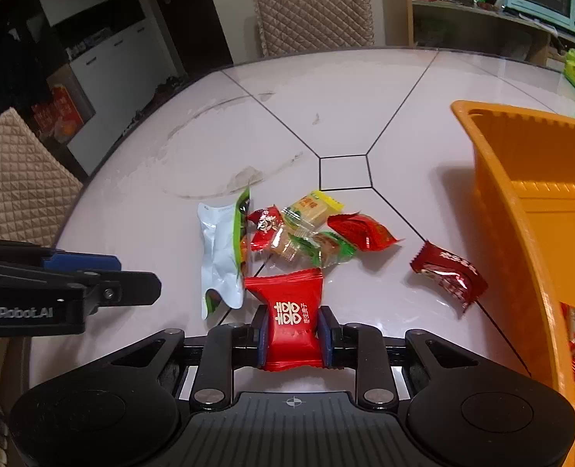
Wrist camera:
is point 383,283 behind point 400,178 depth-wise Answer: no
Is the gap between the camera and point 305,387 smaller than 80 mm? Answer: no
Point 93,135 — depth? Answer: roughly 1726 mm
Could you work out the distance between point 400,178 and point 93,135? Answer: roughly 2258 mm
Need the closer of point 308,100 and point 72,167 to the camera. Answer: point 308,100
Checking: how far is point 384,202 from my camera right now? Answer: roughly 223 mm
